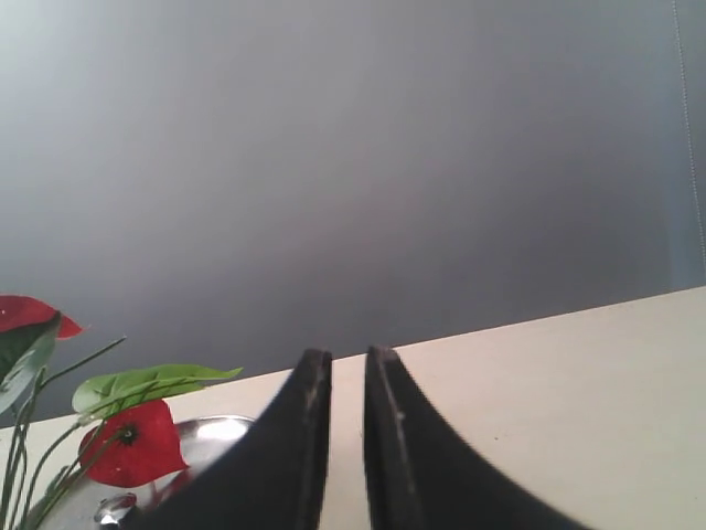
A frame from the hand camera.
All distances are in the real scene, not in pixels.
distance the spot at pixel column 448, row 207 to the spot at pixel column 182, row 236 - 47.9 cm
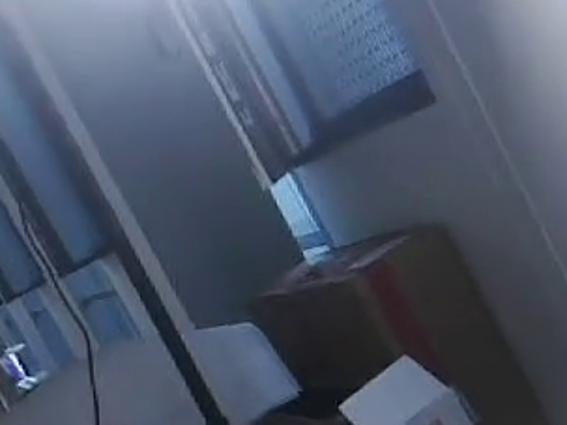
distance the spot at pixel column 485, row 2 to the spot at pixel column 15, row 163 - 146.2 cm
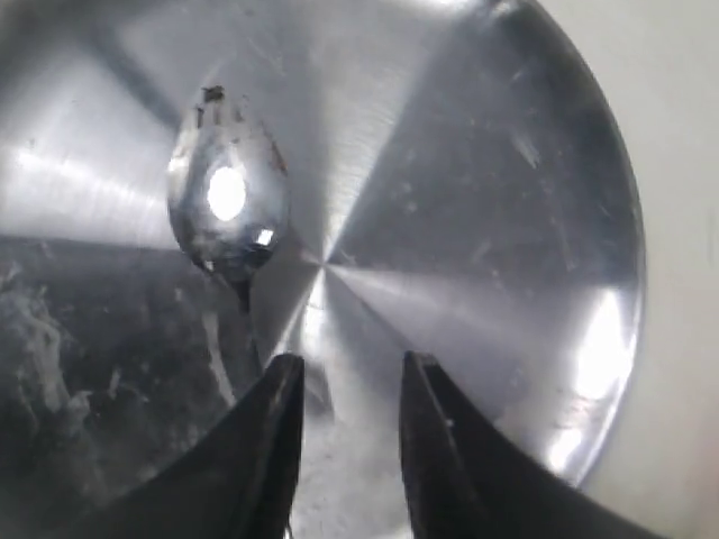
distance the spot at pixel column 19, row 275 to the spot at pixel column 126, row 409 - 5.2 cm
